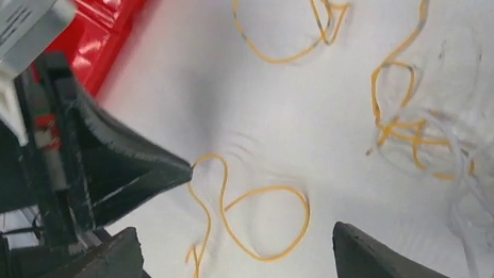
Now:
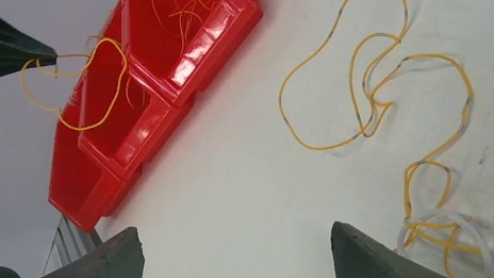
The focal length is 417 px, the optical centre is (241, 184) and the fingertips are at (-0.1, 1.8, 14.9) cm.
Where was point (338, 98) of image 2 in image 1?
[293, 6]
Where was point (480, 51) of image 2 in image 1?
out of view
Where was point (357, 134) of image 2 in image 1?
[316, 42]
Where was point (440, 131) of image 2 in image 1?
[399, 30]
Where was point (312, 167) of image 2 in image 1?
[275, 81]
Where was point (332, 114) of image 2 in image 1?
[289, 23]
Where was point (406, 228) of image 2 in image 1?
[378, 130]
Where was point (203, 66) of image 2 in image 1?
out of view
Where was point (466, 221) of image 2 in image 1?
[432, 115]
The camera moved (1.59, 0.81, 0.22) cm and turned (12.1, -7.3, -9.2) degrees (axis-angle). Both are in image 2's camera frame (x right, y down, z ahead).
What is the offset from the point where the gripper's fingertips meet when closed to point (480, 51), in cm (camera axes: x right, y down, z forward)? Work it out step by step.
Same point in image 1: out of view, so can't triangulate
Estimated depth ≈ 19.6 cm
Right of the camera ≈ 11.4 cm
Down from the camera ≈ -6.3 cm
Offset = (right, down, depth) - fingertips = (11.4, -6.3, 19.6) - (-0.1, 1.8, 14.9) = (11.5, -8.1, 4.7) cm
If I closed now, would that point be between the fingertips? no
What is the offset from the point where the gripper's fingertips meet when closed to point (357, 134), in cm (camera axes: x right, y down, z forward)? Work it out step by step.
Same point in image 1: (316, 42)
Lens distortion: small
Without the rotation = (316, 42) rotated by (-12.1, 7.3, 9.2) degrees = (383, 149)
Parallax in x = 383 - 357 = 26 px
Pixels from centre = 383 - 241 = 142 px
Depth = (focal length × move right - pixels from centre × move ahead) / parallax = (417 × 1.59 - 142 × 0.22) / 26 = (663.03 - 31.24) / 26 = 631.79 / 26 = 24.3 cm
Right of the camera = (x - centre x) × depth / focal length = (357 - 241) × 24.3 / 417 = 6.8 cm
Down from the camera = (y - centre y) × depth / focal length = (134 - 184) × 24.3 / 417 = -2.9 cm
Offset = (right, down, depth) - fingertips = (6.8, -2.9, 24.3) - (-0.1, 1.8, 14.9) = (6.9, -4.7, 9.4) cm
If I closed now, would that point be between the fingertips? no
